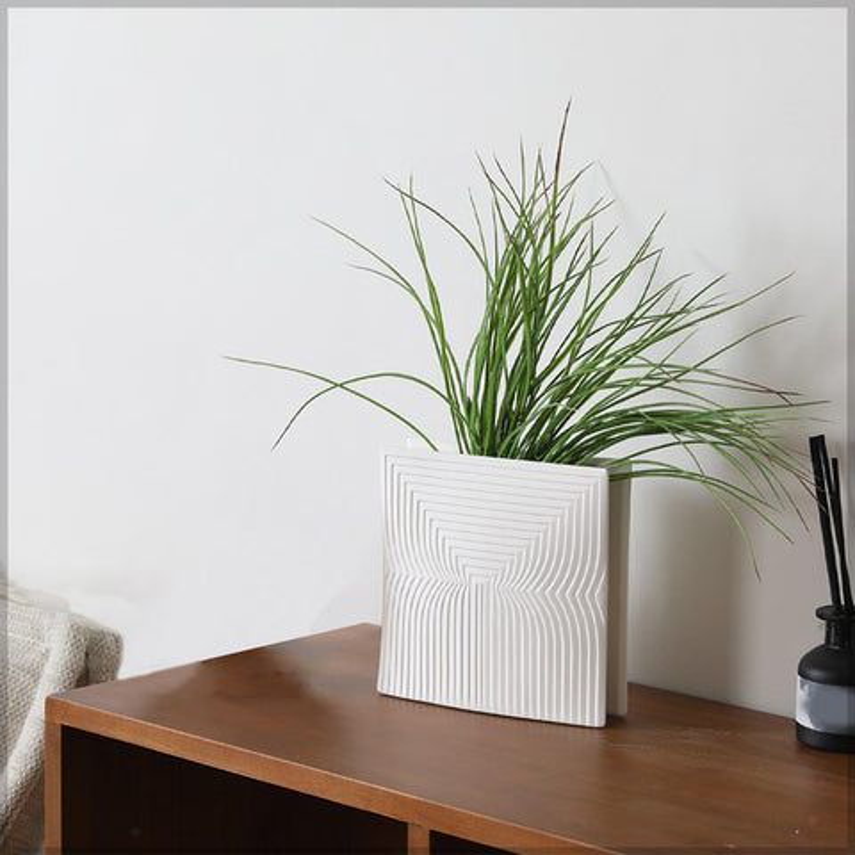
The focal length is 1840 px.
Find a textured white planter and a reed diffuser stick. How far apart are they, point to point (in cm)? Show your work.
Textured white planter: at (503, 586), depth ≈ 145.0 cm
Reed diffuser stick: at (825, 519), depth ≈ 139.6 cm
Gap across the image ≈ 24.8 cm
Depth gap = 145.0 - 139.6 = 5.4 cm
Straight-line distance = sqrt(gap across the image^2 + depth gap^2) = sqrt(24.8^2 + 5.4^2) = 25.4 cm
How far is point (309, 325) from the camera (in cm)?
180.9
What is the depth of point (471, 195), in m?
1.677
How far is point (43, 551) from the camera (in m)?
2.107
